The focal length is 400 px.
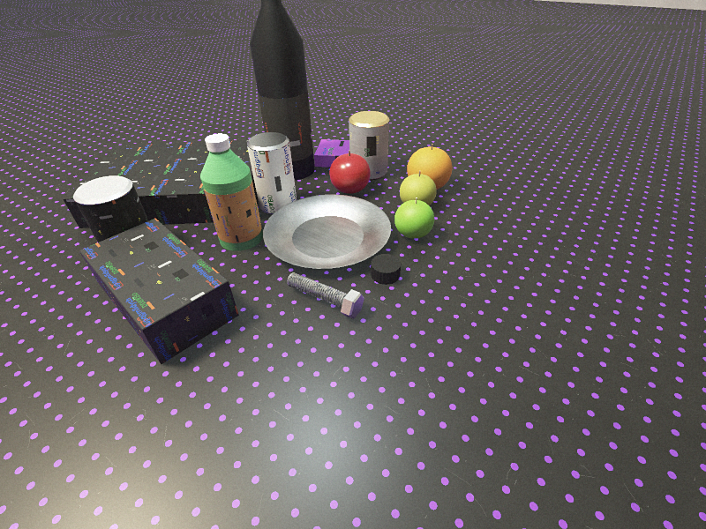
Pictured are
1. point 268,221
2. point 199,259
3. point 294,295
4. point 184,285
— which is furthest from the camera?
point 268,221

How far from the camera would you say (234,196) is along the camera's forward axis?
0.55 metres

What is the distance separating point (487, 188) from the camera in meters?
0.73

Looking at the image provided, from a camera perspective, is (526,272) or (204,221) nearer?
(526,272)

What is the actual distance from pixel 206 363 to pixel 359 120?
488 mm

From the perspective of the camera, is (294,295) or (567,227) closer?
(294,295)

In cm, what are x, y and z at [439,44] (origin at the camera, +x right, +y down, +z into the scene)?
(35.4, -90.6, 162.9)

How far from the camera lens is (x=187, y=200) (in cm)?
63.6

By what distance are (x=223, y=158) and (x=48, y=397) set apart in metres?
0.34

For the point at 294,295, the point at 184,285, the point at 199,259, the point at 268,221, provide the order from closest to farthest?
1. the point at 184,285
2. the point at 199,259
3. the point at 294,295
4. the point at 268,221

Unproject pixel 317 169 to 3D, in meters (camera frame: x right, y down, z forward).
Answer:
(-0.073, -0.193, 0.805)

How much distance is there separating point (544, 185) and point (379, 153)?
314 millimetres

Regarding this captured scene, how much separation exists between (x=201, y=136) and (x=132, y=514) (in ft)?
2.70

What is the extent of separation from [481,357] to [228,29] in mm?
2126

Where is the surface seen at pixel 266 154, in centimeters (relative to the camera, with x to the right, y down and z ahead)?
(-13.2, -16.8, 60.5)

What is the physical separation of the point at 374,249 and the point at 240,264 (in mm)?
198

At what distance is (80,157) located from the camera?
87.2cm

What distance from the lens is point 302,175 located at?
77.1 cm

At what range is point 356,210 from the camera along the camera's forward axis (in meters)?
0.66

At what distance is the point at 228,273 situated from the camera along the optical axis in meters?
0.57

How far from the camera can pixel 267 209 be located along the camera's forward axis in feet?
2.20

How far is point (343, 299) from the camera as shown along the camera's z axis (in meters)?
0.48
